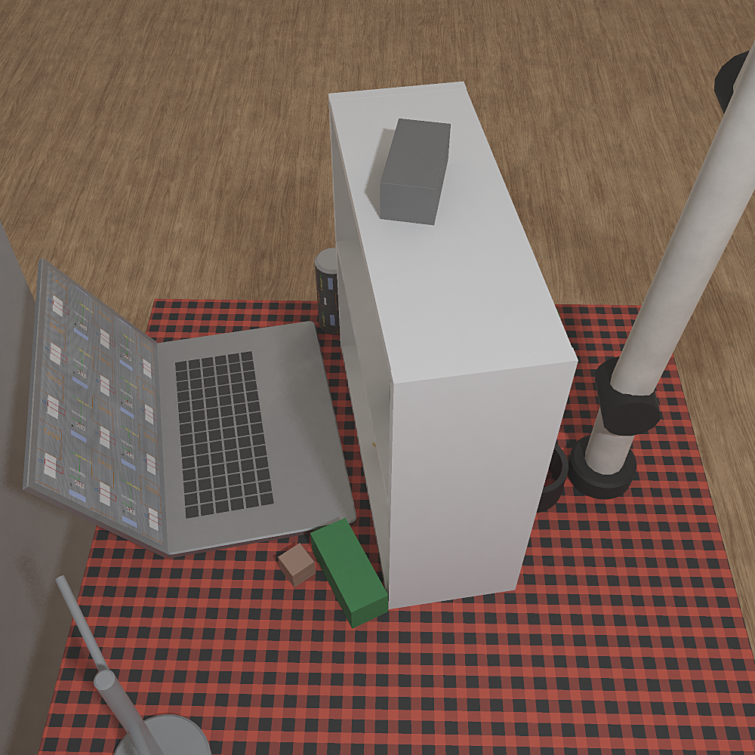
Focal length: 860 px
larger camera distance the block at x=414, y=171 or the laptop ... the laptop
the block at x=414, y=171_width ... 5.5 centimeters
